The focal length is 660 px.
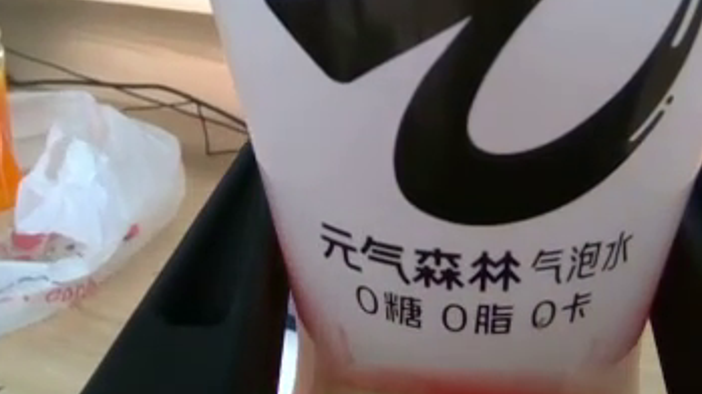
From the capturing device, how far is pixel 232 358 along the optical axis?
0.252 feet

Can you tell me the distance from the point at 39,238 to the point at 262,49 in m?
0.524

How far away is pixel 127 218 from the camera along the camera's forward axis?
457mm

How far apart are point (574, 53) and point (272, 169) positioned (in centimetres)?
4.0

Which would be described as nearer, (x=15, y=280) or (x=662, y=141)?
(x=662, y=141)

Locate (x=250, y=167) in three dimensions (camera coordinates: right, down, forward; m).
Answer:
(-0.015, -0.005, 0.103)

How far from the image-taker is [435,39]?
6.0 cm

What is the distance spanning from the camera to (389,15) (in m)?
0.059

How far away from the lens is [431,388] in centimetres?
9.0

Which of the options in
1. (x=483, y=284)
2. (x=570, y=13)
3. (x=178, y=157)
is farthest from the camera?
(x=178, y=157)

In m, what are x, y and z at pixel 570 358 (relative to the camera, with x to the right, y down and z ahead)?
(0.029, 0.021, 0.086)

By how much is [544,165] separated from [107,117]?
0.569 metres

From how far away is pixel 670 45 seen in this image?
61 mm

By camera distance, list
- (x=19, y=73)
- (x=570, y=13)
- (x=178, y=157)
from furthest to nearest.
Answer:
(x=19, y=73) > (x=178, y=157) > (x=570, y=13)

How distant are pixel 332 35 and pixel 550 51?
0.021m

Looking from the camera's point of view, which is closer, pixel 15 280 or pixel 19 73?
pixel 15 280

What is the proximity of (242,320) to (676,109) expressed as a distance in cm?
5.5

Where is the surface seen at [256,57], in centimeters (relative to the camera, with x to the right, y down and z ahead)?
(-1.0, -1.5, 7.1)

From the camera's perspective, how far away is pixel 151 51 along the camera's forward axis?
2.768 ft

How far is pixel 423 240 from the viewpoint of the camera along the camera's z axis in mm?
75

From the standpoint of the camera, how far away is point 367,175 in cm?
7.2

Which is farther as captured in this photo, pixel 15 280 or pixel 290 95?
pixel 15 280
